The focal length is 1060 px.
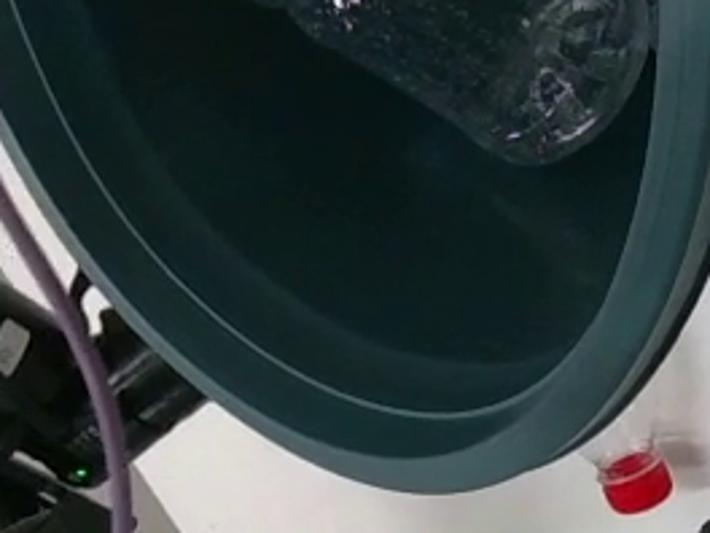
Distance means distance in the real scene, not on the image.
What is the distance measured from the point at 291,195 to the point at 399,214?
0.03 m

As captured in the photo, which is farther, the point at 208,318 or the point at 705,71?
the point at 208,318

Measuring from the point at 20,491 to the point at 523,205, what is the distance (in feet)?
0.93

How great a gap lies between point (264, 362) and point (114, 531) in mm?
222

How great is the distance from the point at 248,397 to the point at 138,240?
0.06 m

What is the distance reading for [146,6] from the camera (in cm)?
31.1

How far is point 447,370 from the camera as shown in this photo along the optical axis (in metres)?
0.25

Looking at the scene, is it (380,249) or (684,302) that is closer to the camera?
(684,302)

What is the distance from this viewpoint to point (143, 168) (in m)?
0.31

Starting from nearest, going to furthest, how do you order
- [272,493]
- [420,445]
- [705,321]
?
[420,445] < [705,321] < [272,493]

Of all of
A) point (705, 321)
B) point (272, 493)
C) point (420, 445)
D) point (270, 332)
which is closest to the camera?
point (420, 445)

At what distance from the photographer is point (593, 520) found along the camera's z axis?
0.57 metres

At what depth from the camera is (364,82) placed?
1.096 ft

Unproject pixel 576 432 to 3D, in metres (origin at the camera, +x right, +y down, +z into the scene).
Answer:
(0.040, 0.029, 0.184)

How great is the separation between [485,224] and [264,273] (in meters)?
0.06

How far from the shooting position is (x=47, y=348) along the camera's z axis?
0.45 metres

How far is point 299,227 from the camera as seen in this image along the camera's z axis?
0.31 m

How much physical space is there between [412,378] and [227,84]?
0.12 meters

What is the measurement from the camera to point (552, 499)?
58.8 centimetres

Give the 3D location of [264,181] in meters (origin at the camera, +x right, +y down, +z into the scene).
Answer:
(-0.026, -0.024, 0.313)

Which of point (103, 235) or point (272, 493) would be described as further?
point (272, 493)

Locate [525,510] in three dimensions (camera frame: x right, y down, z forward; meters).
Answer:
(0.102, 0.145, 0.612)

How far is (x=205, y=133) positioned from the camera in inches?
12.40
